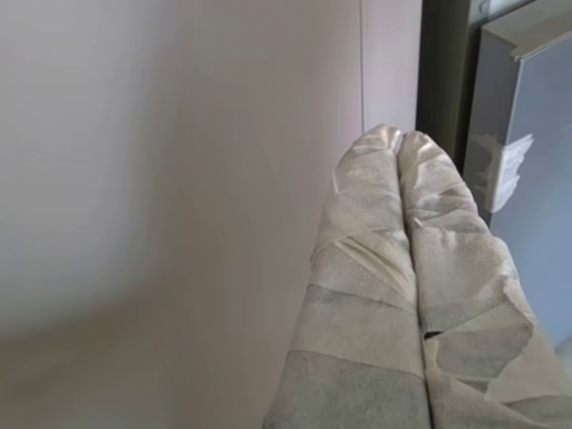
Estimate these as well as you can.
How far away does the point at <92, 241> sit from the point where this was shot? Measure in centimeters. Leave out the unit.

47.8

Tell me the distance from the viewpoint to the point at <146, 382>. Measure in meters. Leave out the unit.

0.623

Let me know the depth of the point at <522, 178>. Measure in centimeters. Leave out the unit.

64.3

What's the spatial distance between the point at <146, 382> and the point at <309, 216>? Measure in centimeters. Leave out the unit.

21.7

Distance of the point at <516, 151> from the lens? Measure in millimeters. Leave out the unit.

596

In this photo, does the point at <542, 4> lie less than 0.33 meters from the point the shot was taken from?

No

